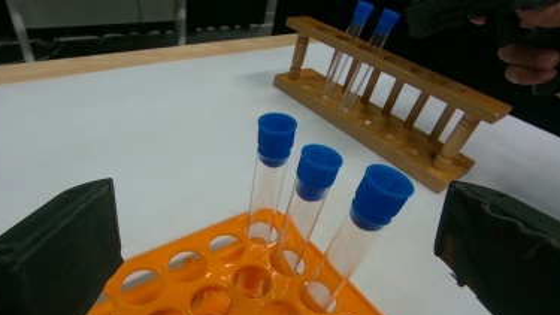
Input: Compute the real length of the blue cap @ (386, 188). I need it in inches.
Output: 0.8 in
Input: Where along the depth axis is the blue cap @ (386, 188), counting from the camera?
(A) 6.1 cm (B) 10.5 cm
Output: (B) 10.5 cm
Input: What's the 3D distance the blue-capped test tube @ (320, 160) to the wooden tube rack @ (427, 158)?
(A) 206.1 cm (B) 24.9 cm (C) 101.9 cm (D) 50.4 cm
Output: (B) 24.9 cm
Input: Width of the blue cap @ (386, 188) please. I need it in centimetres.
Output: 1.4 cm
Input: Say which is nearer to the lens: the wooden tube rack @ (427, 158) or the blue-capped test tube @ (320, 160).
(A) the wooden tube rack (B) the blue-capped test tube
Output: (B) the blue-capped test tube
